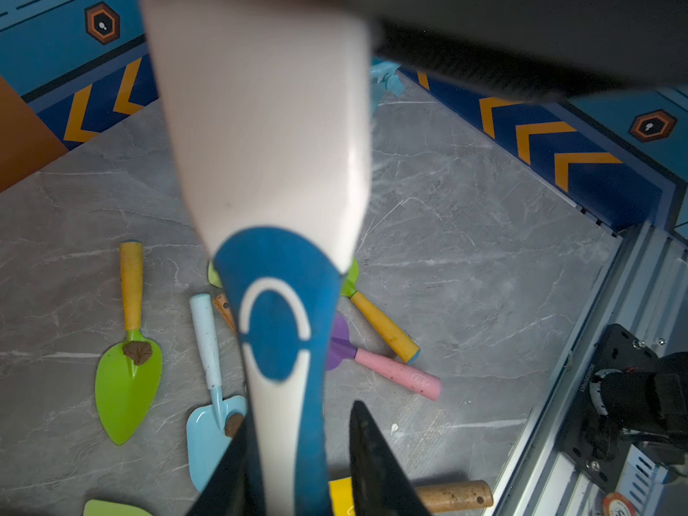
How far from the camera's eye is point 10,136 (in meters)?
0.33

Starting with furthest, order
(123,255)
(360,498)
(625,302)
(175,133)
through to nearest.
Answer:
1. (625,302)
2. (123,255)
3. (360,498)
4. (175,133)

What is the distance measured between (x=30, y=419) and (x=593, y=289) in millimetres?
765

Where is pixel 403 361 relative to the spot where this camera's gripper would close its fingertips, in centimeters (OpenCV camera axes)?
(8.1, 6.9, 27.0)

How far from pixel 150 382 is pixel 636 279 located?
718mm

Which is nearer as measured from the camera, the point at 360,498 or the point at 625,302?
the point at 360,498

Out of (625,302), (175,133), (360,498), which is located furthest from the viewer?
(625,302)

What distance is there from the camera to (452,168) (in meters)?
0.53

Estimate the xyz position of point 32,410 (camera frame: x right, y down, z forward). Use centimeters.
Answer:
(-34.3, 15.8, 28.0)

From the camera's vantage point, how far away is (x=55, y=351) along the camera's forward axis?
302 millimetres

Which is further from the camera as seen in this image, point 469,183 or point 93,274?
point 469,183

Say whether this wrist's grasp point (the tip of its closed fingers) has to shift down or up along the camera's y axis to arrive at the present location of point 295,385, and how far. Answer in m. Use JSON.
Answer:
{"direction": "up", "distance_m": 0.027}

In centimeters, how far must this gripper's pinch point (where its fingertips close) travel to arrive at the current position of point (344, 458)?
29.5

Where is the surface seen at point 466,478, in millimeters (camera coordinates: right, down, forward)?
(140, 242, 363)

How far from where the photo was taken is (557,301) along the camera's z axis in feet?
1.56

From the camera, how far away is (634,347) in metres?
0.46

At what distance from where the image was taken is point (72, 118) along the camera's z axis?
1.239 feet

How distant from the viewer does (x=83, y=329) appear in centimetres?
31.6

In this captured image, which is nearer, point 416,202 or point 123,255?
point 123,255

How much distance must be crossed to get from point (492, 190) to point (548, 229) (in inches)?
4.17

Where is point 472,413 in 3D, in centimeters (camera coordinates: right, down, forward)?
(15.8, 18.3, 39.0)

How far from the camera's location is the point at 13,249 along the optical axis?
32.5 cm

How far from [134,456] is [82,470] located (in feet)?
0.17

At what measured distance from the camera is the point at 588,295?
49.2 cm

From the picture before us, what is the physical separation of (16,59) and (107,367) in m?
0.36

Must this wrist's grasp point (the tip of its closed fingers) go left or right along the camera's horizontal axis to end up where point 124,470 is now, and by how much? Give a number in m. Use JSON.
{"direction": "left", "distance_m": 0.222}

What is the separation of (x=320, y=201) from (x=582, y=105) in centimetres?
64.5
